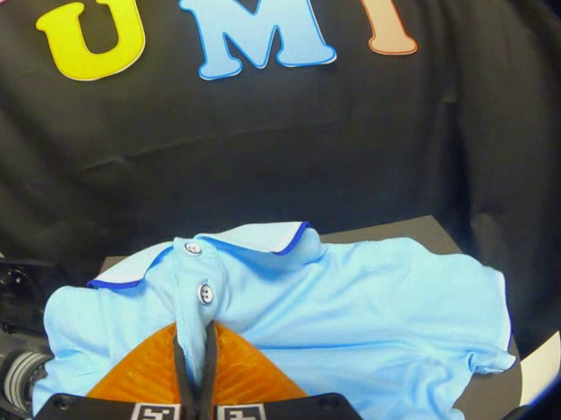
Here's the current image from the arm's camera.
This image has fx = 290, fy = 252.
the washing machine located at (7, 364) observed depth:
283 mm
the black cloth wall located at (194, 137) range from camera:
745 mm
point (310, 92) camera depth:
698 mm
